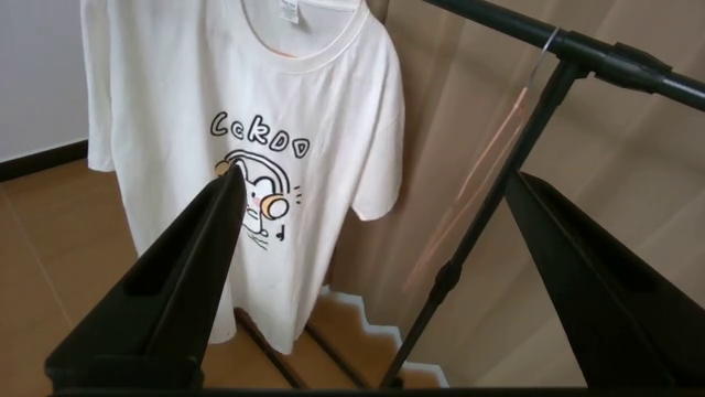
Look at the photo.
How far away from the viewer does pixel x=33, y=192 sit, in m? 1.57 m
Give me the range from the camera to pixel x=358, y=246. In m, please. 1.26 m
Give the 3D distance separating pixel x=33, y=192 and pixel x=344, y=292. In m, please. 1.46 m
